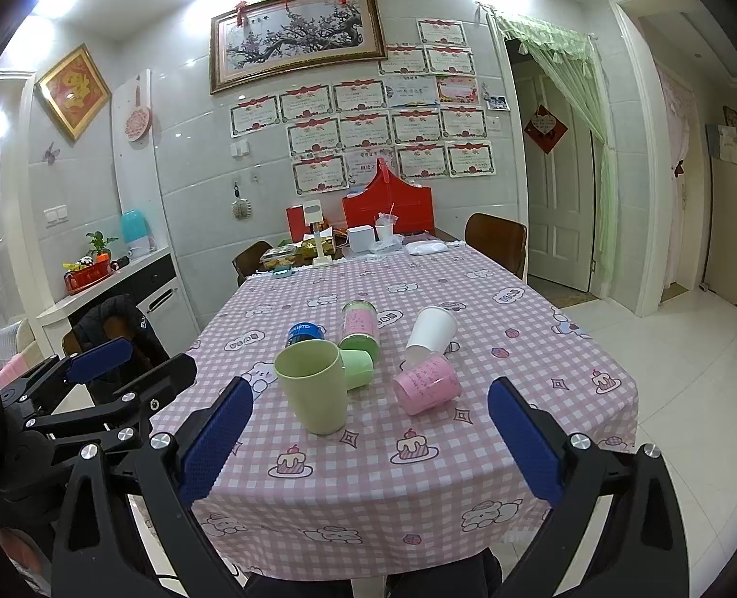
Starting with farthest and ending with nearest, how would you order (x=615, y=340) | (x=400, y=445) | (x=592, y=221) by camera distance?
(x=592, y=221), (x=615, y=340), (x=400, y=445)

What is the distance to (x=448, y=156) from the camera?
142.0 centimetres

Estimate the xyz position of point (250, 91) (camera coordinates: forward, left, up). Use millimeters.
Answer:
(1194, 631, 1102)

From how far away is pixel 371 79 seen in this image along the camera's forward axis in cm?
122.9

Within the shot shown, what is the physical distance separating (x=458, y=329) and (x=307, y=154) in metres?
1.25

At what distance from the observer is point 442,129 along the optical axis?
1.36 m

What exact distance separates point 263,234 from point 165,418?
1278mm

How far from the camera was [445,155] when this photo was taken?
1419 millimetres

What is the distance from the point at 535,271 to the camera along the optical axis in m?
2.44

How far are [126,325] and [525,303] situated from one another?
1374mm

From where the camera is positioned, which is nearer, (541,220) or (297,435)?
(297,435)

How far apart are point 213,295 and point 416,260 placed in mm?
1281

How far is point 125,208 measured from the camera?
1.29 metres

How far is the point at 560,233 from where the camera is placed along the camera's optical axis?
2.08 m

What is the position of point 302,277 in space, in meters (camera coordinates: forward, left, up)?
(0.955, 0.217, 0.071)

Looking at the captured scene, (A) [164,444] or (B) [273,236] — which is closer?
(A) [164,444]

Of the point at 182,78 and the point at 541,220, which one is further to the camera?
the point at 541,220

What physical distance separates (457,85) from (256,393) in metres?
1.69

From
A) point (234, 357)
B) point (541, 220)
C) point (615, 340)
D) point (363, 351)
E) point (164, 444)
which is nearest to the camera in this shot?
point (164, 444)

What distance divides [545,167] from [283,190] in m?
2.07

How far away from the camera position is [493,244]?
1.06 meters

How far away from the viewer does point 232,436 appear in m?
0.09

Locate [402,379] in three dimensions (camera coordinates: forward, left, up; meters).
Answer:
(0.349, -0.042, -0.097)
